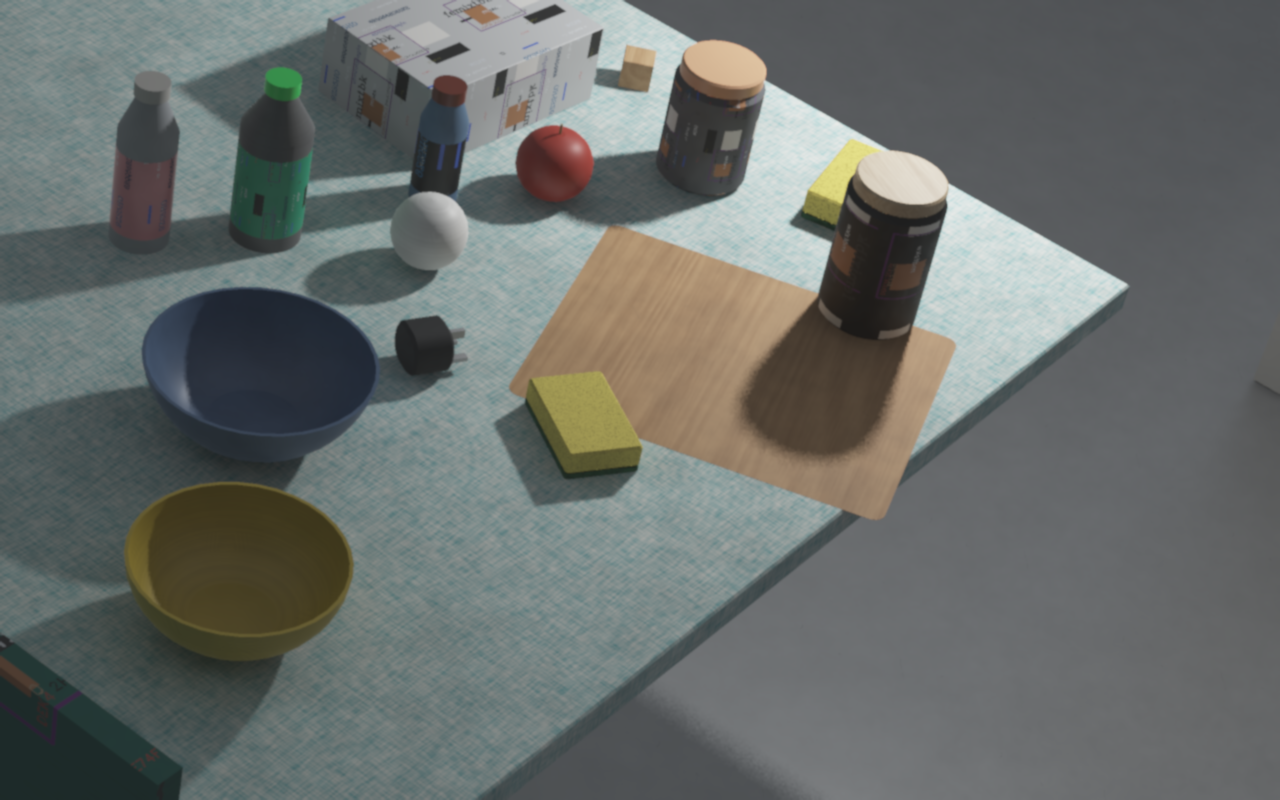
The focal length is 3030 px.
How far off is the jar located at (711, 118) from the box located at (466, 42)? They're about 24 cm apart.
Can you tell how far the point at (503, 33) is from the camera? I'd say 276 cm.
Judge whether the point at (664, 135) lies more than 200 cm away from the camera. yes
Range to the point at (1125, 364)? 379 cm, roughly.
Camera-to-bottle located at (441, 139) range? 262 cm or so.
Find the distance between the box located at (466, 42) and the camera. Estimated at 274 cm.
